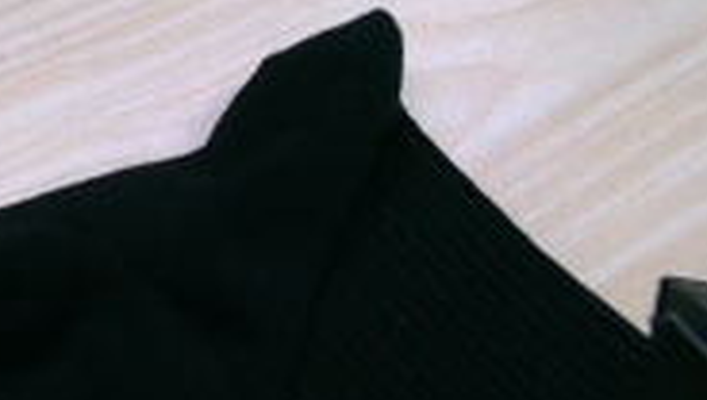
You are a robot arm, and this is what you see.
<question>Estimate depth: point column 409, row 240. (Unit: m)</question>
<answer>0.176 m</answer>
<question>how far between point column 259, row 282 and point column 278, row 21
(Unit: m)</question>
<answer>0.066 m</answer>
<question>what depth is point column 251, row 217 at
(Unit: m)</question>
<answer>0.170 m</answer>
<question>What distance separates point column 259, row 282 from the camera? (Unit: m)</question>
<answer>0.167 m</answer>
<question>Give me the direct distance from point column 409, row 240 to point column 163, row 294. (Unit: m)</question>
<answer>0.051 m</answer>
